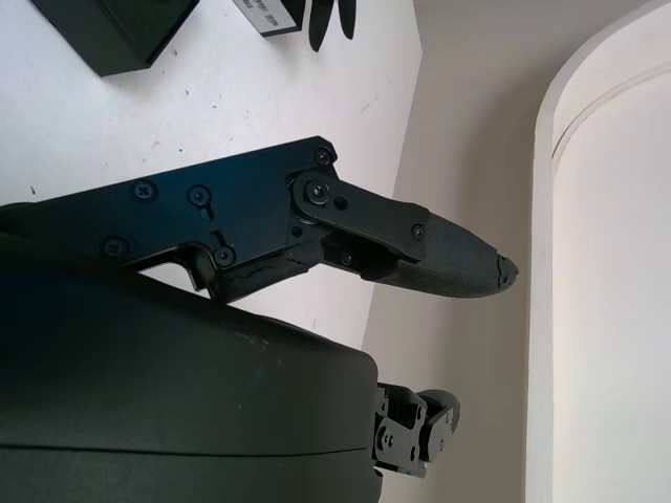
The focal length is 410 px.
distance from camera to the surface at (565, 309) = 0.694 metres.
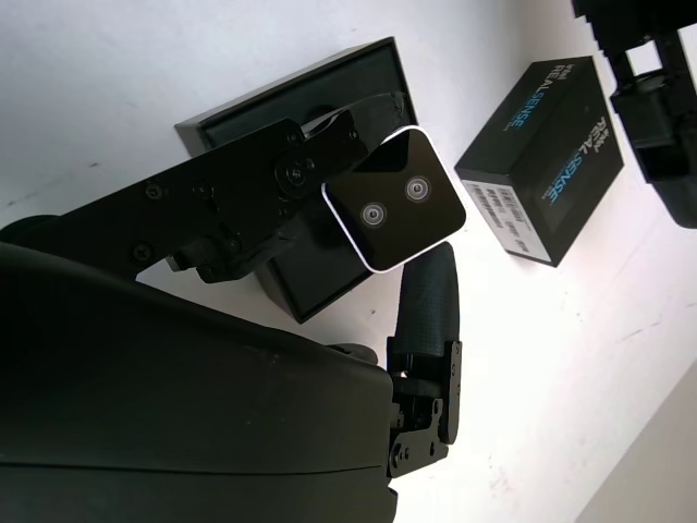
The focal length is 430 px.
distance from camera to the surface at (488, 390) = 0.343 metres.
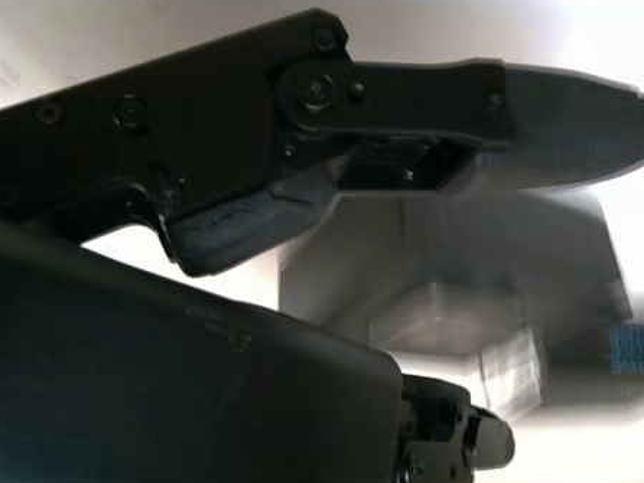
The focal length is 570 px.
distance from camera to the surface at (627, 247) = 0.213 metres.
